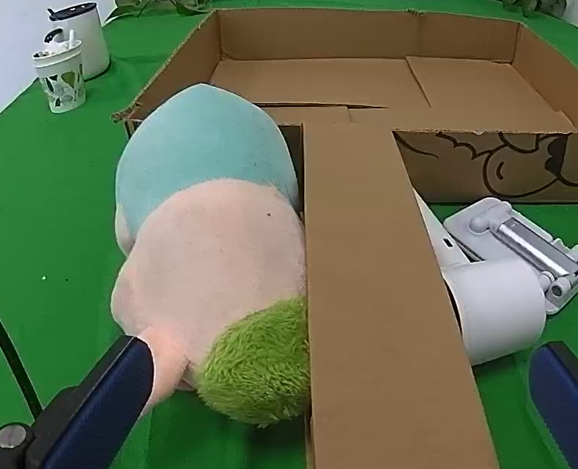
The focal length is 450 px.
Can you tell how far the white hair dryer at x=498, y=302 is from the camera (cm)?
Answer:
Approximately 20.2 cm
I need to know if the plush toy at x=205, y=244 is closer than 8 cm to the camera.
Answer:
No
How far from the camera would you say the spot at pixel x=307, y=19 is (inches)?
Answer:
Approximately 20.0 in
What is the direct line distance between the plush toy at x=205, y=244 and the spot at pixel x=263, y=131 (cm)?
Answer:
Approximately 7.5 cm
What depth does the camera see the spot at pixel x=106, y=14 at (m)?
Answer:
Approximately 1.217 m
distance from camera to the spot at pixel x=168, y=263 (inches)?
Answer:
Approximately 7.0 in
